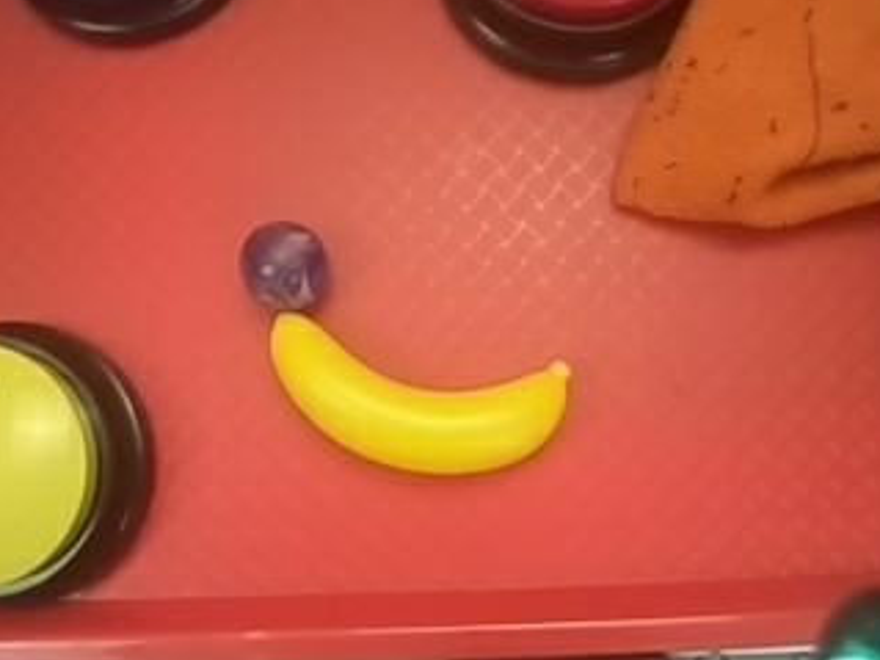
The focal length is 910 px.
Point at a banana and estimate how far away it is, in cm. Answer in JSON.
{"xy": [431, 432], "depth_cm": 25.6}
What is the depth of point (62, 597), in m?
0.273
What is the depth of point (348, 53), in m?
0.282
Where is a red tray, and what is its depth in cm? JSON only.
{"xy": [732, 479], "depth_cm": 27.8}
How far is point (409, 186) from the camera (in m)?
0.280
